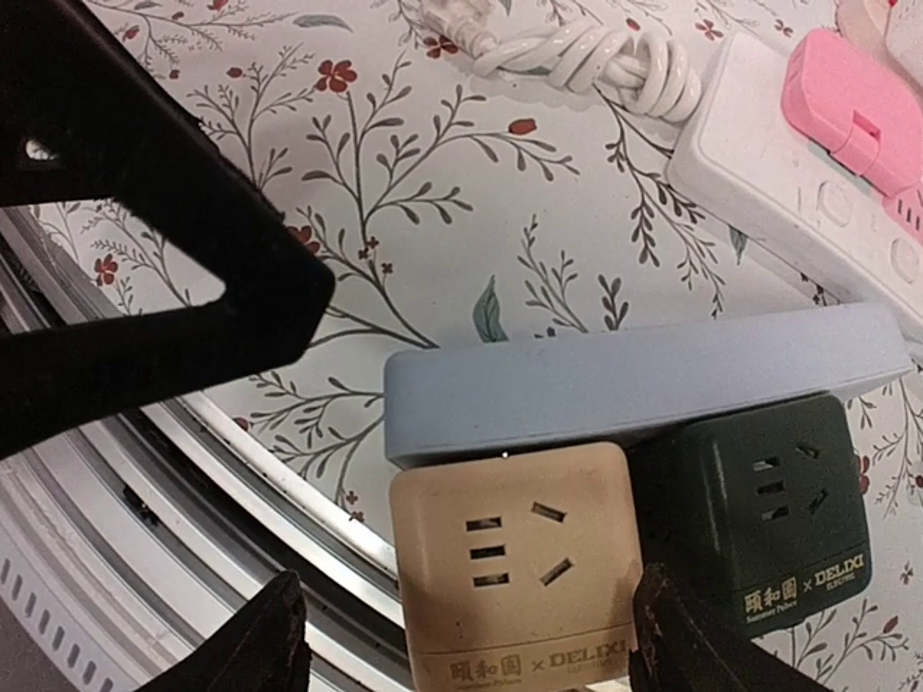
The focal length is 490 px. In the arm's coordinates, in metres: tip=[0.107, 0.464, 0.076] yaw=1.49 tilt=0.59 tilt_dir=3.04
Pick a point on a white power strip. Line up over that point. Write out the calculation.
White power strip: at (742, 162)
Going straight down, the gripper lands at: (469, 589)
Error right in the picture ≈ 0.097 m
Error up in the picture ≈ 0.119 m
Picture right, in the arm's axes = (cos(yaw), sin(yaw)) = (cos(1.49), sin(1.49)) = (0.081, 0.997)
Picture up, in the arm's axes = (-sin(yaw), cos(yaw)) = (-0.997, 0.081)
Move = error right · picture right + error up · picture up = 0.097 · (0.081, 0.997) + 0.119 · (-0.997, 0.081) = (-0.111, 0.106) m
New position = tip + move = (0.107, 0.464) + (-0.111, 0.106) = (-0.004, 0.570) m
Length of the move = √((-0.111)² + 0.106²) = 0.153 m
Lined up already (within 0.02 m)? 0.153 ≥ 0.02, so no
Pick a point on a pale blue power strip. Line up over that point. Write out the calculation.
Pale blue power strip: at (488, 400)
Going straight down, the gripper lands at: (469, 589)
Error right in the picture ≈ 0.006 m
Error up in the picture ≈ 0.043 m
Picture right, in the arm's axes = (cos(yaw), sin(yaw)) = (cos(1.49), sin(1.49)) = (0.081, 0.997)
Picture up, in the arm's axes = (-sin(yaw), cos(yaw)) = (-0.997, 0.081)
Move = error right · picture right + error up · picture up = 0.006 · (0.081, 0.997) + 0.043 · (-0.997, 0.081) = (-0.042, 0.009) m
New position = tip + move = (0.107, 0.464) + (-0.042, 0.009) = (0.065, 0.473) m
Length of the move = √((-0.042)² + 0.009²) = 0.043 m
Lined up already (within 0.02 m)? 0.043 ≥ 0.02, so no
